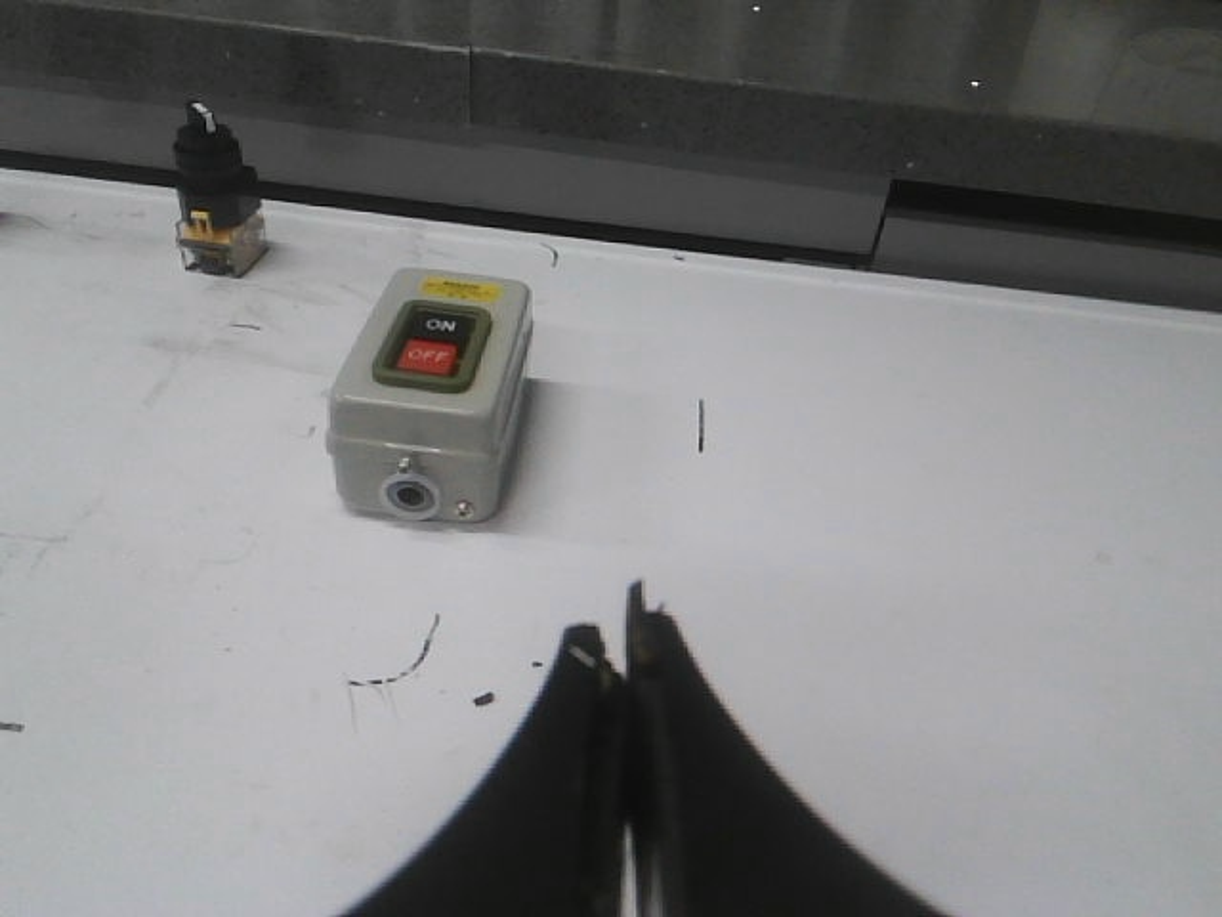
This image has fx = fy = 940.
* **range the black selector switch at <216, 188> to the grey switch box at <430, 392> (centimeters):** 19.8
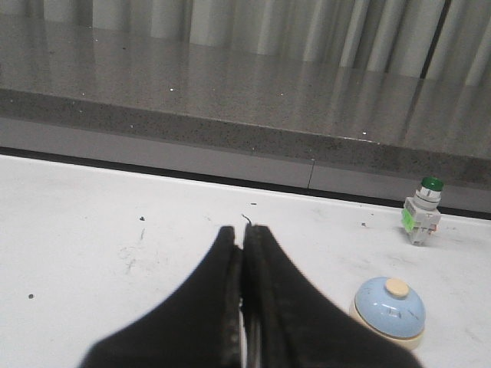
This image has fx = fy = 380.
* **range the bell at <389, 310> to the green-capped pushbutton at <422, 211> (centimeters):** 17.3
